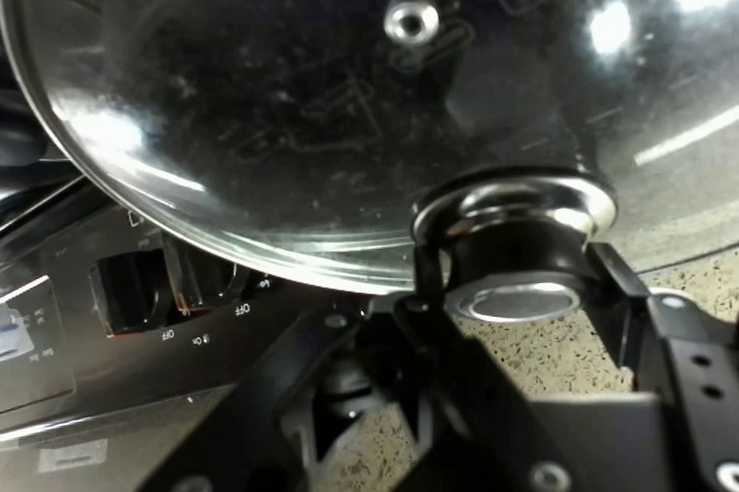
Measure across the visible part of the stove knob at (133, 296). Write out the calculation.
True span ≈ 5.1 cm
Edge pixels: (124, 252), (141, 332)
Span in the image = sqrt((141 - 124)^2 + (332 - 252)^2) = 82 px
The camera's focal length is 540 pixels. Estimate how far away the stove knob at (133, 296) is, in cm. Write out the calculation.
Depth = focal length * true span / span in the image = 540 * 5.1 / 82 = 33.6 cm
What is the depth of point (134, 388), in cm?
39.1
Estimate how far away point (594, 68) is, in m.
0.125
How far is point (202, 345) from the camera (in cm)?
35.0
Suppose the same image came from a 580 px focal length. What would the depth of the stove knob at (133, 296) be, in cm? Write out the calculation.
Depth = focal length * true span / span in the image = 580 * 5.1 / 82 = 36.1 cm
